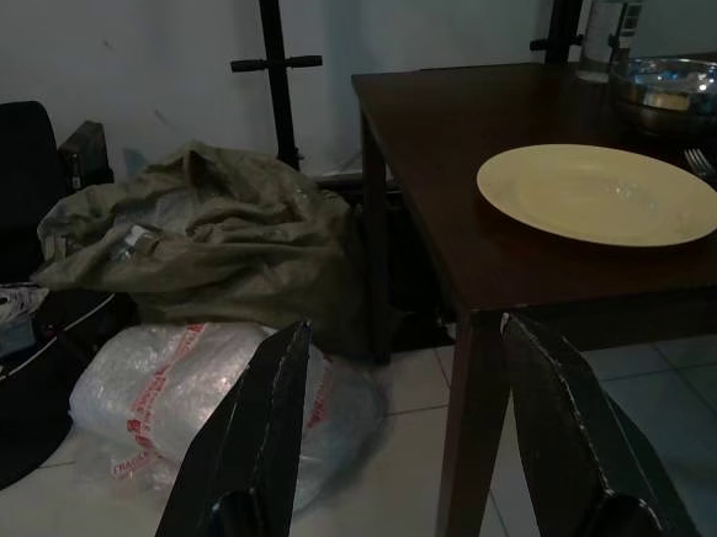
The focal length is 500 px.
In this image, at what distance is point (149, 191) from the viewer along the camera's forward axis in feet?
3.618

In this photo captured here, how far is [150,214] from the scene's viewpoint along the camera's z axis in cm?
107.3

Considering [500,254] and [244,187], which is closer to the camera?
[500,254]

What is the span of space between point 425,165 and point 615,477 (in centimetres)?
51.9

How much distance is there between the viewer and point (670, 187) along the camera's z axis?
0.488m

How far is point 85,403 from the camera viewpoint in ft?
2.962

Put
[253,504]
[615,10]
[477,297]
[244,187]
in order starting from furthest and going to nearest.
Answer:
1. [244,187]
2. [615,10]
3. [477,297]
4. [253,504]

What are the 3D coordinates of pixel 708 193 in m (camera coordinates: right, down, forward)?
(0.323, -0.069, 0.459)

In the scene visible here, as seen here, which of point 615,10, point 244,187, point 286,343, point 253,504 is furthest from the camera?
point 244,187

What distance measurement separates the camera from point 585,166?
0.558 meters

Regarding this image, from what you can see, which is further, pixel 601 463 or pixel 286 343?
pixel 286 343

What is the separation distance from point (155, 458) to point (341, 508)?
0.348 metres

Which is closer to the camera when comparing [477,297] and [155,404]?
[477,297]

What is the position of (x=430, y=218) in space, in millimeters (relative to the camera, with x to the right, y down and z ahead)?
(68, -46, 472)

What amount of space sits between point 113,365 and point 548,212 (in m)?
0.810

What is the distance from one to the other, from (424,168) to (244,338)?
0.509m

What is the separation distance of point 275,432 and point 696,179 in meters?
0.540

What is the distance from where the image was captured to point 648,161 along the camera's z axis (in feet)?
1.741

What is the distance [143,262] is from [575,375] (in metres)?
0.958

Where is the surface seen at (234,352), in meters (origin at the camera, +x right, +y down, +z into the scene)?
(-0.216, 0.148, 0.890)

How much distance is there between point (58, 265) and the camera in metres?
0.936

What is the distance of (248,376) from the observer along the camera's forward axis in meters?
0.089

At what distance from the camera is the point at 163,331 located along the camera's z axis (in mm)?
986
